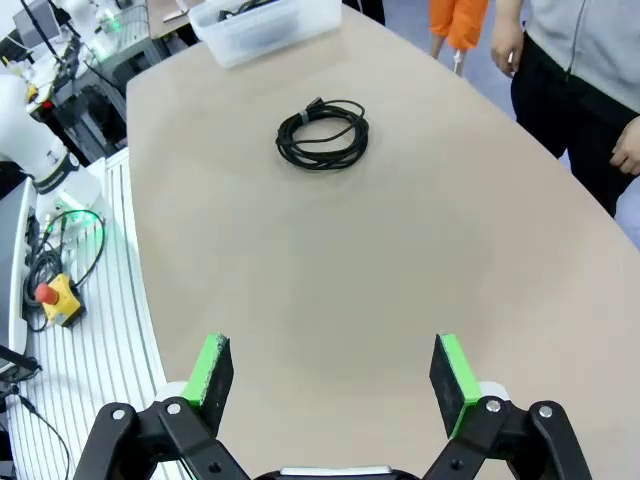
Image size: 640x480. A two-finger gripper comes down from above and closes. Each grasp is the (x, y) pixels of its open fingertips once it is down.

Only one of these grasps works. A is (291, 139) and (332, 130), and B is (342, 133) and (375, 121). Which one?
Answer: B

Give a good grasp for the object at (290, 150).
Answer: [[272, 158], [314, 150]]

